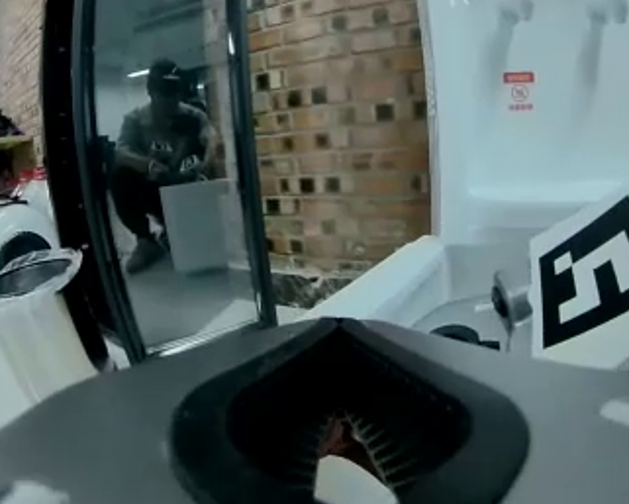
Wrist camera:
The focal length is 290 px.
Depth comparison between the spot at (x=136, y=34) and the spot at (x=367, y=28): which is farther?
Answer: The spot at (x=367, y=28).
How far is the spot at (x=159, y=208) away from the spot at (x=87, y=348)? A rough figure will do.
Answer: ~0.38 meters.
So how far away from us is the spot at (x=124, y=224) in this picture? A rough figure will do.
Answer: ~0.58 meters.
